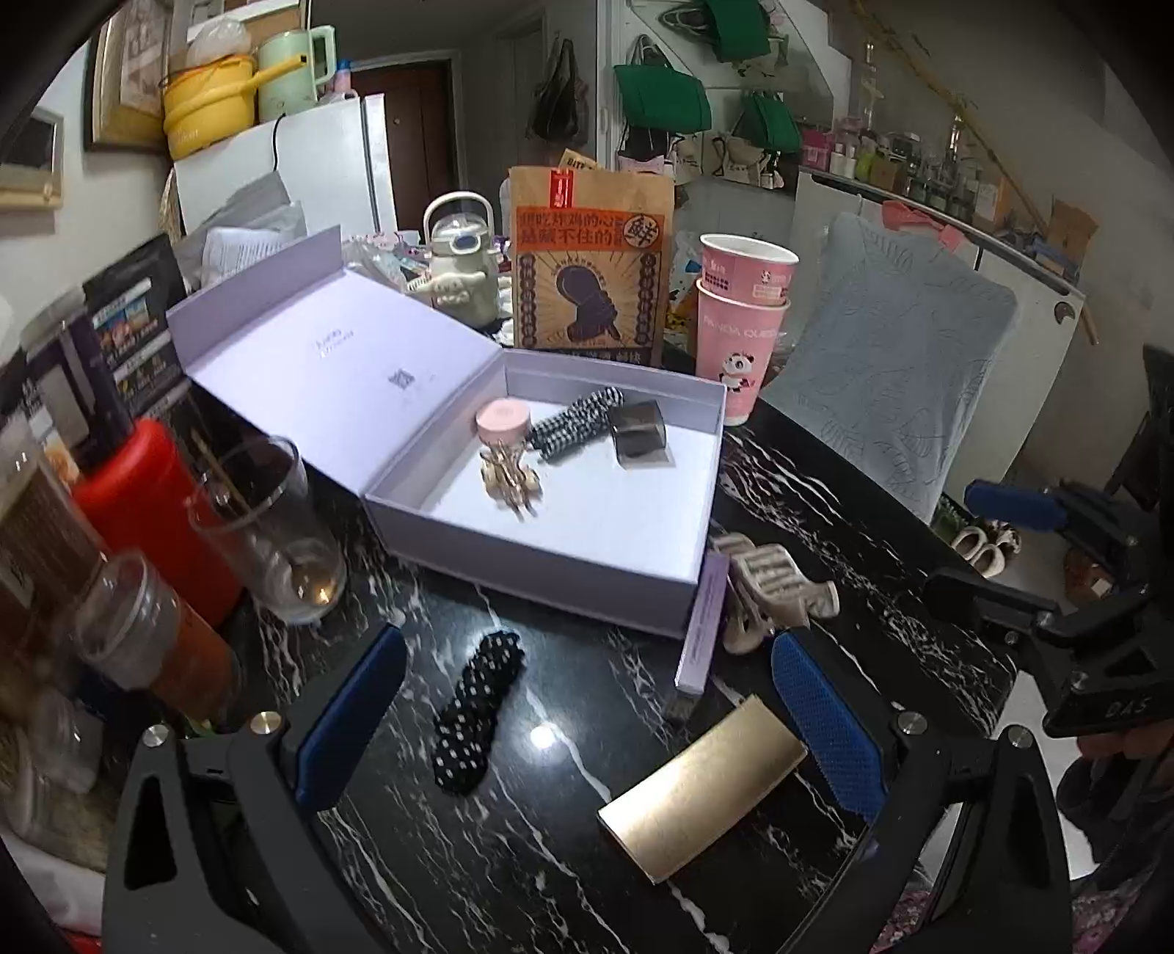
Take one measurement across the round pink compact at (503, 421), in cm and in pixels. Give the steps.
Real span ≈ 5.0 cm
Edges: (476, 421), (530, 421)
Span in the image = 530 - 476 = 54 px
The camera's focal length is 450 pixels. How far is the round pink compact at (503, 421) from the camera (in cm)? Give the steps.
Depth = focal length * real span / span in the image = 450 * 5.0 / 54 = 41.7 cm
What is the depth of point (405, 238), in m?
0.83
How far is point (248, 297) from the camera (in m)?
0.30
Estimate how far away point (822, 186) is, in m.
1.24
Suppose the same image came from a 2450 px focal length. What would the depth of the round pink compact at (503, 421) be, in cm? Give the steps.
Depth = focal length * real span / span in the image = 2450 * 5.0 / 54 = 226.9 cm
